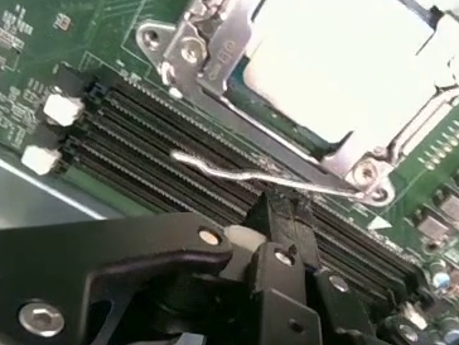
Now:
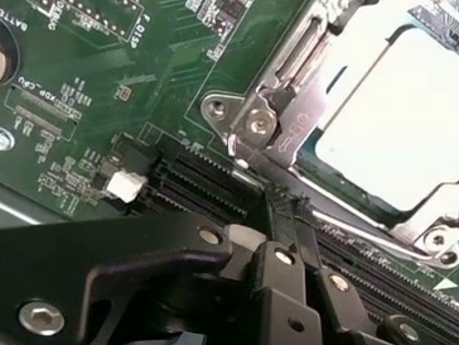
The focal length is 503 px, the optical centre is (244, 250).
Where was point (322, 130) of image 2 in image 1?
[249, 58]
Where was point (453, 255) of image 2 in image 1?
[384, 193]
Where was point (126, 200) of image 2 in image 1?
[64, 124]
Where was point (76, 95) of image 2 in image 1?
[17, 23]
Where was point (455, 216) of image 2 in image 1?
[383, 151]
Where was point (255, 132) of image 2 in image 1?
[186, 60]
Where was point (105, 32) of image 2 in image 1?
out of view
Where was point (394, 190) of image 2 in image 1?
[320, 120]
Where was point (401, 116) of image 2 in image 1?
[322, 45]
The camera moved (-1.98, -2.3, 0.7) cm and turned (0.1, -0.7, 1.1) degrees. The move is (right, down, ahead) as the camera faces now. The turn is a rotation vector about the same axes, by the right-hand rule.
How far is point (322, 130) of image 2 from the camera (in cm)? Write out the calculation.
Match in image 1: (249, 58)
Lens distortion: small
With the camera's turn undone = (249, 58) rotated by (-0.1, 0.7, -1.1) degrees = (251, 59)
Disparity in x = 251 - 322 = -71 px
Pixels from centre = 251 - 244 = 7 px
Depth = (focal length * move right - pixels from centre * move ahead) / disparity = (503 * (-1.98) - 7 * 0.7) / (-71) = (-995.94 - 4.9) / (-71) = -1000.84 / (-71) = 14.1 cm
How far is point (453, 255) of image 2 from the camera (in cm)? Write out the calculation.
Match in image 1: (384, 193)
Lens distortion: small
With the camera's turn undone = (384, 193) rotated by (-0.1, 0.7, -1.1) degrees = (389, 191)
Disparity in x = 389 - 453 = -64 px
Pixels from centre = 389 - 244 = 145 px
Depth = (focal length * move right - pixels from centre * move ahead) / disparity = (503 * (-1.98) - 145 * 0.7) / (-64) = (-995.94 - 101.5) / (-64) = -1097.44 / (-64) = 17.1 cm
